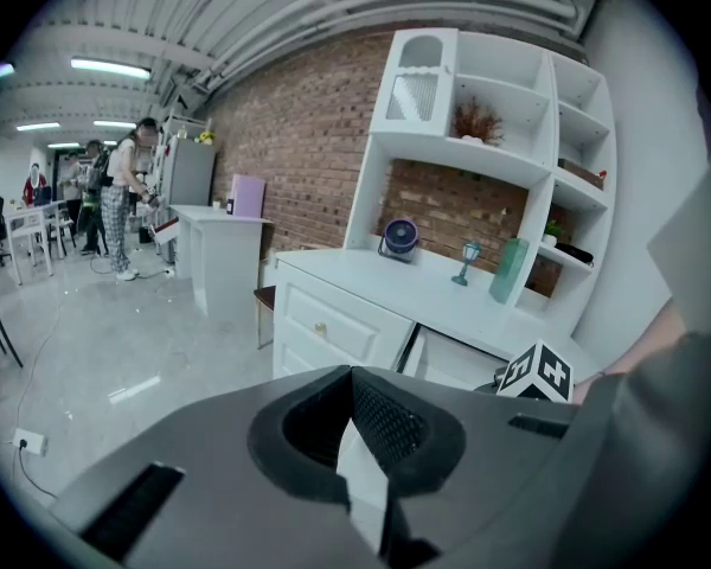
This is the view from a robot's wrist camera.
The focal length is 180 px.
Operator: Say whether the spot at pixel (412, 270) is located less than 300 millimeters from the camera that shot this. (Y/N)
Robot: N
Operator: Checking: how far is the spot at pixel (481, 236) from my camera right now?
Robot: around 770 millimeters
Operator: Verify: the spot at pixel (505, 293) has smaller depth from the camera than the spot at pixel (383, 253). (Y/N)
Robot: Y
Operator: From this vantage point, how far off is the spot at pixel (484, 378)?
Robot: around 319 millimeters
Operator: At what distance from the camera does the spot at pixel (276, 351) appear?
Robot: around 583 millimeters
